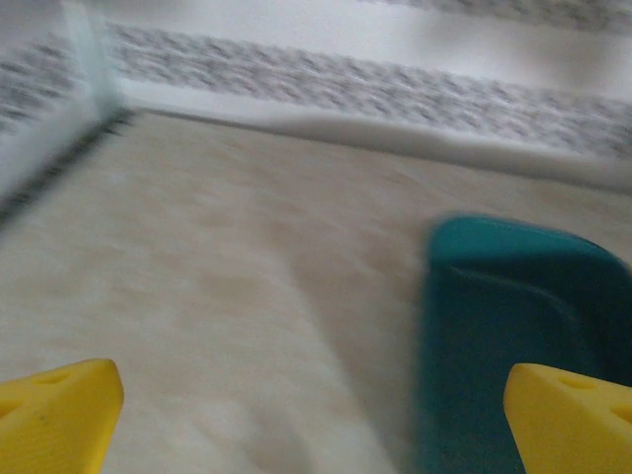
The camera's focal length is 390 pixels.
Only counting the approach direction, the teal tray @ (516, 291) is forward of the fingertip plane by 22.6 cm.
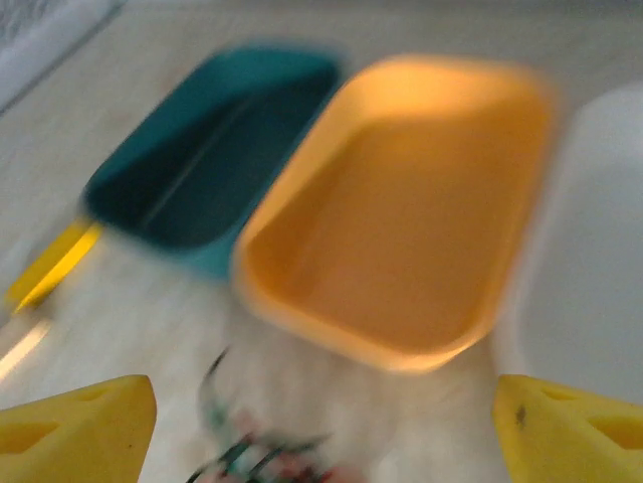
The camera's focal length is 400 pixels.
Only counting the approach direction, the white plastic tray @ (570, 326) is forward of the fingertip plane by 13.3 cm.
